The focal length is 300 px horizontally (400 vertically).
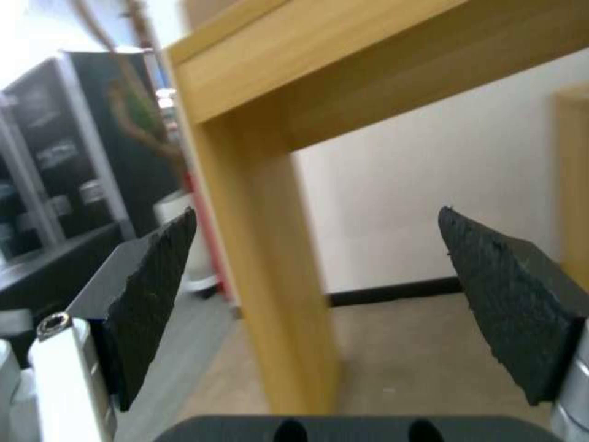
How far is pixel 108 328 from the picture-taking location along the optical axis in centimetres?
7.0

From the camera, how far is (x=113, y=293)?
0.249 ft

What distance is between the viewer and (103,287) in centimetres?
7.9

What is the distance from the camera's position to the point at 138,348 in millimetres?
81
